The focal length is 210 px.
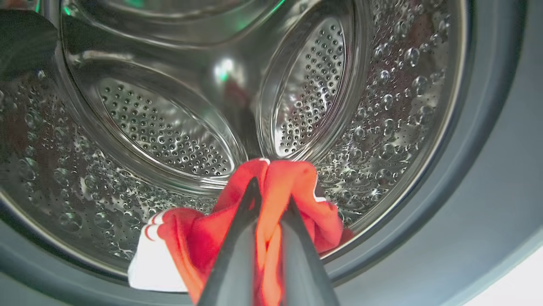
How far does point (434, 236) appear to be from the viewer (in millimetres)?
146

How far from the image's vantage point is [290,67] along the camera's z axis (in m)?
0.367

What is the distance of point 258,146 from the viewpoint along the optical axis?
0.408 m

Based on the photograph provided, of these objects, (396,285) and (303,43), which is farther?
(303,43)

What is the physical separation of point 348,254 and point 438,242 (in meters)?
0.072

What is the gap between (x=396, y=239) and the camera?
0.554ft

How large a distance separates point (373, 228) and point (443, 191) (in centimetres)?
6.7

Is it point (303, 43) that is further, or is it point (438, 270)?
point (303, 43)

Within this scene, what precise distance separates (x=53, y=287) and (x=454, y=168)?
263 mm

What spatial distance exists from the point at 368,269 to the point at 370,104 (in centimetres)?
26.4

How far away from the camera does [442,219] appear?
144 millimetres

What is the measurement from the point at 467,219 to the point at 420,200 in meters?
0.033

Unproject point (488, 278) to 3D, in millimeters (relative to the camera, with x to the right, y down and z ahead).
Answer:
(130, 78, 118)

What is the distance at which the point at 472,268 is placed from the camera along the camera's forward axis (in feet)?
0.408

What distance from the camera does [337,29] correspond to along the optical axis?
349 millimetres

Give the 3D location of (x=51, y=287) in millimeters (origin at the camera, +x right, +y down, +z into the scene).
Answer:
(-130, 83, 117)

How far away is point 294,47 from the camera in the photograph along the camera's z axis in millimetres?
348

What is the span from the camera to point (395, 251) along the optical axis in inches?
6.53

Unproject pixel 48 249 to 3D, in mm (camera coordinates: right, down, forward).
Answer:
(-143, 66, 128)

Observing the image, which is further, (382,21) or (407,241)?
(382,21)

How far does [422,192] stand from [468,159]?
0.144ft
